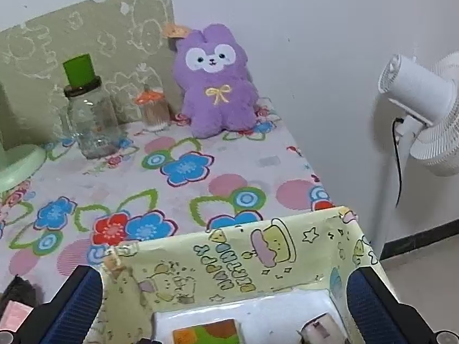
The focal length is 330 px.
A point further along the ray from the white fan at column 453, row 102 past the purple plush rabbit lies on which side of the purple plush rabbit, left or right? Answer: Left
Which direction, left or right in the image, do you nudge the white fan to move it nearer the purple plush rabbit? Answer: Left
